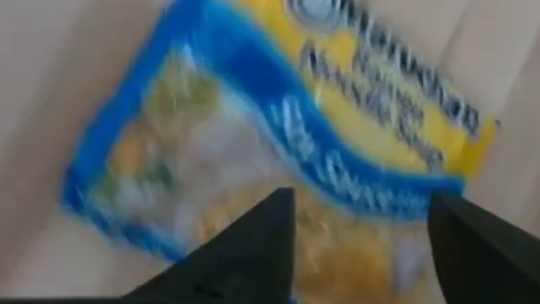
Which is closer to the camera if you compare the point at column 495, row 36 and the point at column 149, row 102?
Answer: It's the point at column 149, row 102.
Which is more close to camera, the point at column 44, row 43 or the point at column 444, row 105?
Answer: The point at column 44, row 43 is nearer.
What's the distance from my viewpoint to the point at column 377, row 168?
Answer: Roughly 146mm.
What's the z-distance of the point at column 311, row 22 from the camera?
Answer: 135mm, roughly.
